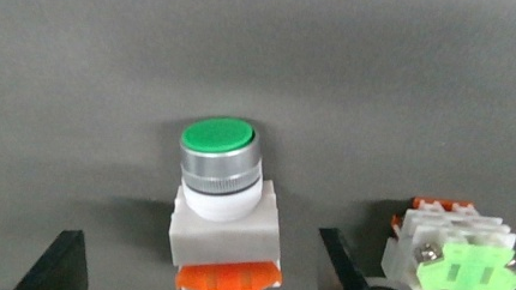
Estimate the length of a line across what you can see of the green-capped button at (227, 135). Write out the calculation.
Real size ~ 2.4 cm
Edges: (183, 135), (253, 135)
Apparent size = 253 - 183 = 70 px
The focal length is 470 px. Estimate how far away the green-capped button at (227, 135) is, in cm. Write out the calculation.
Distance = focal length * real size / apparent size = 470 * 2.4 / 70 = 16.1 cm
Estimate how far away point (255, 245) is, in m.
0.154
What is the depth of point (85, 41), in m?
0.159
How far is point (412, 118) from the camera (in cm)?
16.9
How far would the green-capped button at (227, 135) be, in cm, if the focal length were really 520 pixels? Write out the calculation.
Distance = focal length * real size / apparent size = 520 * 2.4 / 70 = 17.8 cm
